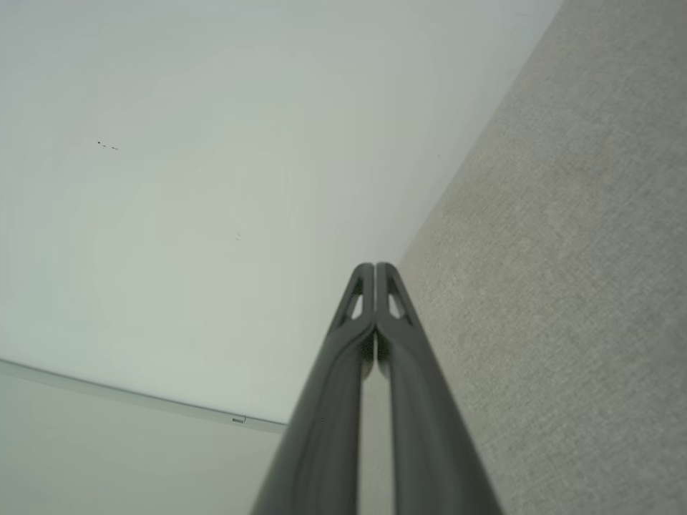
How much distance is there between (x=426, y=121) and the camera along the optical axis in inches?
22.54

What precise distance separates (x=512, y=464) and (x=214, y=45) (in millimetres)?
619

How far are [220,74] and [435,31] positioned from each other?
33.2cm

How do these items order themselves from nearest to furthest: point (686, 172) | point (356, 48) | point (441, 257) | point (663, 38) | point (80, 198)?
point (686, 172) → point (663, 38) → point (441, 257) → point (356, 48) → point (80, 198)

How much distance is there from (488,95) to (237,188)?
1.514 feet

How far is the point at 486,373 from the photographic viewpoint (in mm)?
219

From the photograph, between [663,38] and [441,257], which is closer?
[663,38]

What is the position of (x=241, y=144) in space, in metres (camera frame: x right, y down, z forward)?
(-0.173, -0.193, 0.609)

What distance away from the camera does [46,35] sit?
19.70 inches

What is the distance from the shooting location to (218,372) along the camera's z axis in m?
0.960

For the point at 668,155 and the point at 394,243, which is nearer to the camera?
the point at 668,155

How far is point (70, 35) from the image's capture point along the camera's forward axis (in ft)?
1.686

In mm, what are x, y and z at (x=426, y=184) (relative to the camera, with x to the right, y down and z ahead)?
(152, -136, 634)

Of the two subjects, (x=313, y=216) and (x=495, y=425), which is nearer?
(x=495, y=425)

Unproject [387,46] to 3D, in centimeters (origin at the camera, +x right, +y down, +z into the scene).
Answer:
(6.6, -31.7, 51.5)

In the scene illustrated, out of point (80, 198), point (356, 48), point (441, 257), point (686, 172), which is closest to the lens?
point (686, 172)

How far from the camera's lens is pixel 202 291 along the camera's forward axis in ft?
2.621

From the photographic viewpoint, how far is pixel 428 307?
0.331m

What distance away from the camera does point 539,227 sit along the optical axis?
218 mm

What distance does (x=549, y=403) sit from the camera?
6.75 inches

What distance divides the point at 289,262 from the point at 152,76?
0.392 metres

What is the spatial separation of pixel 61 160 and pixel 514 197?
74.0 cm

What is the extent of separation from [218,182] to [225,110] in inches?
5.07
